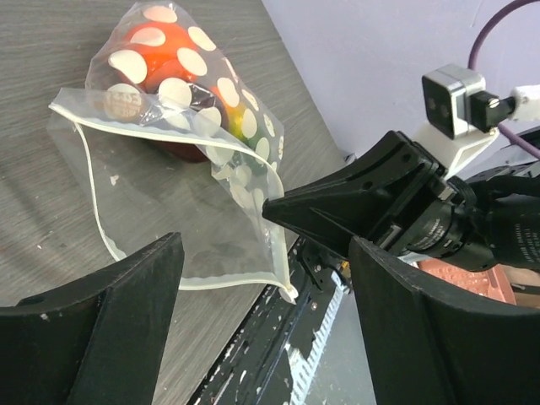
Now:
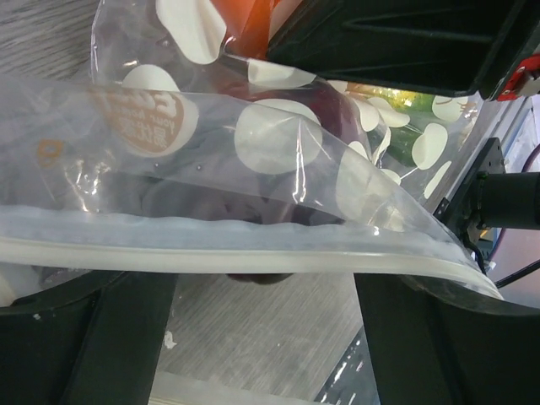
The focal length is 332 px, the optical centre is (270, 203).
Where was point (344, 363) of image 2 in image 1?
[232, 345]
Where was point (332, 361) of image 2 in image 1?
[221, 341]
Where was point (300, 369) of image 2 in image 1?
[195, 343]
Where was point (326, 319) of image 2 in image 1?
[211, 309]
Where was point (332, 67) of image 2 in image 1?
moved
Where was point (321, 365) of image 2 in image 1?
[212, 343]
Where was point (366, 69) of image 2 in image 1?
moved
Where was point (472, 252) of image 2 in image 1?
[333, 275]
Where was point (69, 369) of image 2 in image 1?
on the gripper
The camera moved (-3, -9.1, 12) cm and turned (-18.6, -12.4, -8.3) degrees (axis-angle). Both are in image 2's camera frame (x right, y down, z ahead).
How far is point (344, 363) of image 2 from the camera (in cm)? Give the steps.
In image 1: (232, 345)
Lens distortion: small
Corrected for the turn = (232, 345) rotated by (18.6, 12.4, 8.3) degrees = (294, 228)
Shift in y = 228 - 363 = -135 px
Pixels from centre = 228 - 203 = 25 px
Depth = (focal length · move down - pixels from centre · move ahead) / shift = (332 · (-9.1) - 25 · 12) / (-135) = (-3021.2 - 300) / (-135) = -3321.2 / (-135) = 24.6 cm
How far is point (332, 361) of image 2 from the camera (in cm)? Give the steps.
In image 1: (221, 341)
Lens distortion: small
Corrected for the turn = (221, 341) rotated by (18.6, 12.4, 8.3) degrees = (284, 222)
Shift in y = 222 - 361 = -139 px
Pixels from centre = 222 - 203 = 19 px
Depth = (focal length · move down - pixels from centre · move ahead) / shift = (332 · (-9.1) - 19 · 12) / (-139) = (-3021.2 - 228) / (-139) = -3249.2 / (-139) = 23.4 cm
